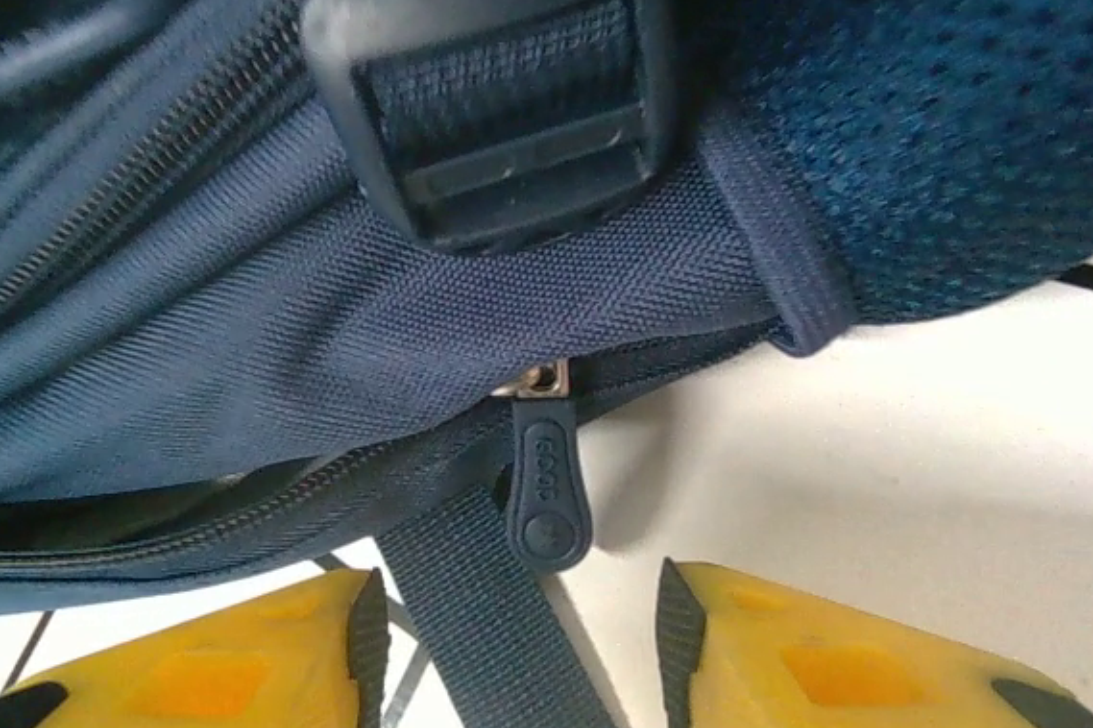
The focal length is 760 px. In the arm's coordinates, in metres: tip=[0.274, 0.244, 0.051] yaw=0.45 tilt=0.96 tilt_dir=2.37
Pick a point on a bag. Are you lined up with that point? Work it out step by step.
Bag: pixel (214, 304)
Spot straight below the gripper: (629, 620)
Offset right in the image ~ -0.028 m
Offset up in the image ~ 0.035 m
Image right, in the arm's axes = (cos(yaw), sin(yaw)) = (cos(0.45), sin(0.45)) = (0.900, 0.435)
Image up, in the arm's axes = (-sin(yaw), cos(yaw)) = (-0.435, 0.900)
Move = offset right * image right + offset up * image up = -0.028 * (0.900, 0.435) + 0.035 * (-0.435, 0.900) = (-0.040, 0.019) m
Target = tip + move = (0.274, 0.244) + (-0.040, 0.019) = (0.234, 0.263) m
Length of the move = sqrt((-0.040)**2 + 0.019**2) = 0.044 m
Lined up (within 0.02 m)? 0.044 >= 0.02, so no
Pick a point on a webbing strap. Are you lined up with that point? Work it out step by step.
Webbing strap: pixel (521, 692)
Spot straight below the gripper: (629, 620)
Offset right in the image ~ -0.020 m
Offset up in the image ~ -0.011 m
Image right, in the arm's axes = (cos(yaw), sin(yaw)) = (cos(0.45), sin(0.45)) = (0.900, 0.435)
Image up, in the arm's axes = (-sin(yaw), cos(yaw)) = (-0.435, 0.900)
Move = offset right * image right + offset up * image up = -0.020 * (0.900, 0.435) + (-0.011) * (-0.435, 0.900) = (-0.013, -0.019) m
Target = tip + move = (0.274, 0.244) + (-0.013, -0.019) = (0.261, 0.225) m
Length of the move = sqrt((-0.013)**2 + (-0.019)**2) = 0.023 m
Lined up (within 0.02 m)? 0.023 >= 0.02, so no
